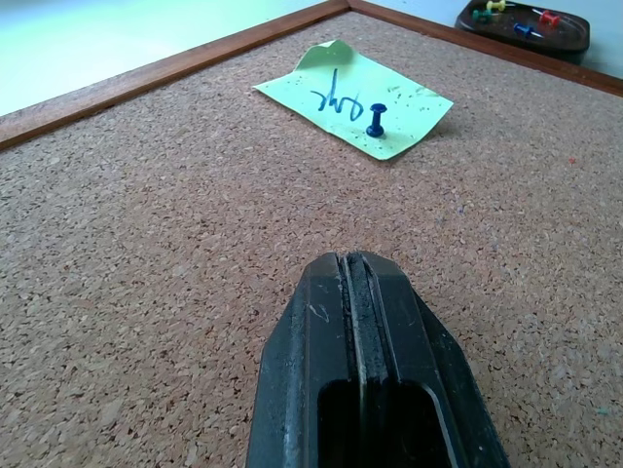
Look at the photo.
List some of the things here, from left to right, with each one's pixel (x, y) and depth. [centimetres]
cork board: [152, 245]; 11.4 cm
green sticky note: [334, 86]; 18.7 cm
blue push pin: [375, 130]; 16.0 cm
green push pin: [486, 15]; 28.6 cm
blue push pin: [526, 30]; 26.8 cm
red push pin: [546, 17]; 28.6 cm
dark brown tray: [569, 40]; 26.0 cm

